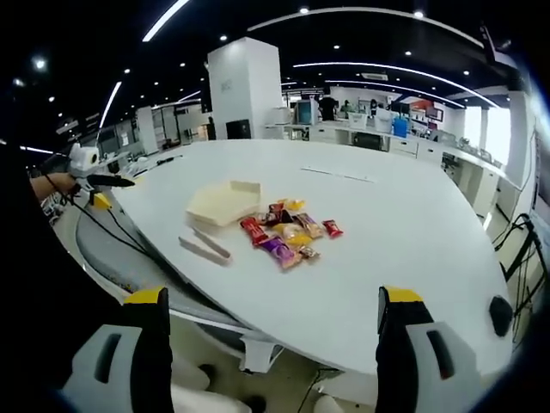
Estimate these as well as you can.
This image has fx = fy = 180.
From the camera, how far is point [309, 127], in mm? 2396
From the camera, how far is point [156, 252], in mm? 347
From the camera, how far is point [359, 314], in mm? 196
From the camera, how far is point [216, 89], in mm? 2854
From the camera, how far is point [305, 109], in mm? 2352
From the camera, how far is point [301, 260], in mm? 297
